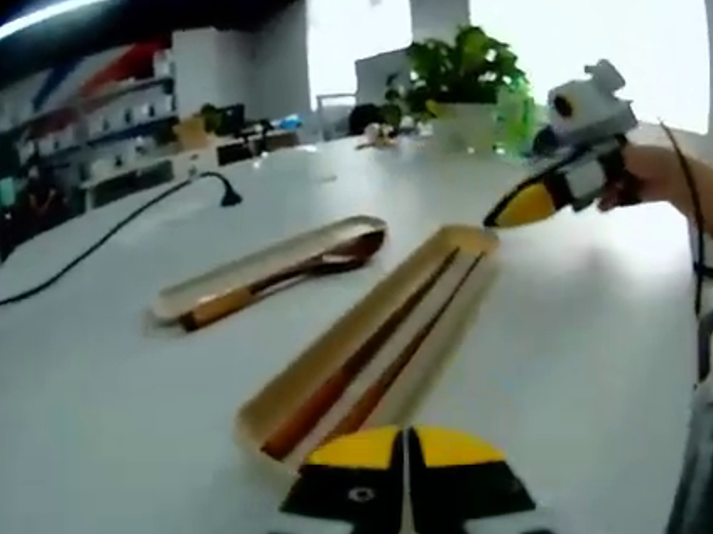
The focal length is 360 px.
- How far into the scene is pixel (440, 29), counting from the camera? Tell me briefly.
- Roughly 2.382 m from the viewpoint.
- Which object, pixel (215, 495) or pixel (585, 97), has more distance to the camera? Answer in a sentence.
- Pixel (585, 97) is deeper.
- between pixel (304, 80) and pixel (676, 262) which is further from camera
Answer in a sentence.
- I think pixel (304, 80).
- Which is closer to the camera if you compare pixel (252, 516) and pixel (301, 234)? Answer in a sentence.
- That would be pixel (252, 516).
